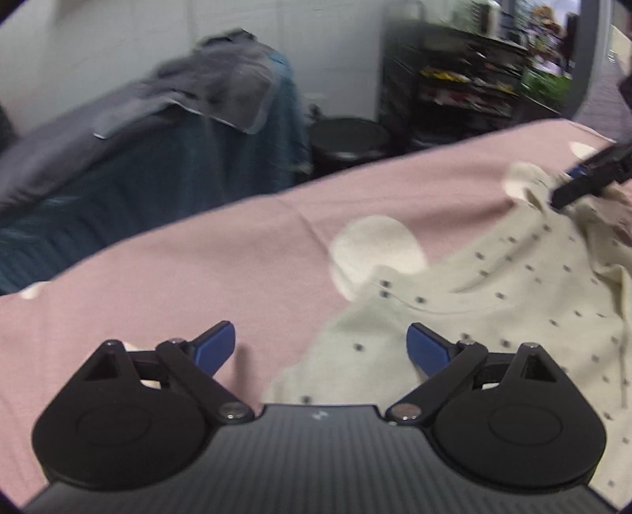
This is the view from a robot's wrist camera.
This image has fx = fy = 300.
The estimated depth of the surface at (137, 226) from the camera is twenty inches.
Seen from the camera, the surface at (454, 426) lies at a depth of two inches.
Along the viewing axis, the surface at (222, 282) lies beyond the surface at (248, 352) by one inch.
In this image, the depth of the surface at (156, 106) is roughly fourteen inches.
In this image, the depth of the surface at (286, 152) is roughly twenty-three inches.
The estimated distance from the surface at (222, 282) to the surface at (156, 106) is fourteen inches.
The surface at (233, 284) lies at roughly seven inches from the camera.
